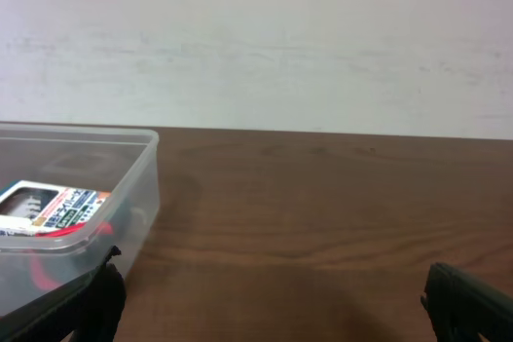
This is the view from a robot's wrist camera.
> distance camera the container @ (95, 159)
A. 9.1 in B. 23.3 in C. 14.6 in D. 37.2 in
C
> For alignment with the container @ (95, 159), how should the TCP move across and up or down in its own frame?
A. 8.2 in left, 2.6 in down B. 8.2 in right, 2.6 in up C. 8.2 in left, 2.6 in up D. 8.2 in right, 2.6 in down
A
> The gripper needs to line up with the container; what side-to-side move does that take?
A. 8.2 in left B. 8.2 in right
A
